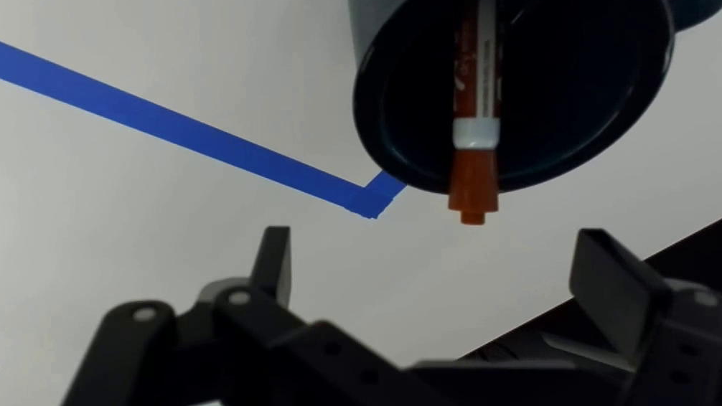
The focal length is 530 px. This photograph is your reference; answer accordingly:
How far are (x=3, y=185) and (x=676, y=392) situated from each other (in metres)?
0.362

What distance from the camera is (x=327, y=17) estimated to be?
0.252 m

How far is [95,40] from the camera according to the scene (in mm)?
248

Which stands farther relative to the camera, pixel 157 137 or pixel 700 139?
pixel 700 139

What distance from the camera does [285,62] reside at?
270mm

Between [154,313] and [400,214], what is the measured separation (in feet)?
0.932

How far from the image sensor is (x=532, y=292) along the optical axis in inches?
19.24

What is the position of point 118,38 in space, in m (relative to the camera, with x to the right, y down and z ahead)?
(-0.118, -0.080, 0.248)

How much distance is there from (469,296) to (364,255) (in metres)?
0.124

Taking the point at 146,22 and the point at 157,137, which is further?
the point at 157,137

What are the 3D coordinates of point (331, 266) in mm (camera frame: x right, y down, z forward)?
(-24, 51, 428)

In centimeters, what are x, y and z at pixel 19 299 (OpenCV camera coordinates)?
(-28.2, 8.0, 42.1)

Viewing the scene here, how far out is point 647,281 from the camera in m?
0.131

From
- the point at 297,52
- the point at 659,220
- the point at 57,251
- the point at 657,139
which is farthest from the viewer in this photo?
the point at 659,220

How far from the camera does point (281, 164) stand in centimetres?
32.9

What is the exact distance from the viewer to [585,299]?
158 millimetres

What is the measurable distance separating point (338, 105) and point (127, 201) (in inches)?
6.29

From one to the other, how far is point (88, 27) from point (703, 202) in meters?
0.422

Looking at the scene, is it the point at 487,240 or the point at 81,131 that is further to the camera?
the point at 487,240

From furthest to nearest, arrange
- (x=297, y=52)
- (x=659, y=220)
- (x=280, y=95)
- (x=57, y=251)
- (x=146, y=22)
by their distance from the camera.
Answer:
(x=659, y=220)
(x=57, y=251)
(x=280, y=95)
(x=297, y=52)
(x=146, y=22)

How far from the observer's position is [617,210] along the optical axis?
1.319 ft

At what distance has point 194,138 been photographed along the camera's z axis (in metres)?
0.304

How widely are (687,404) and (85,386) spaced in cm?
9.4
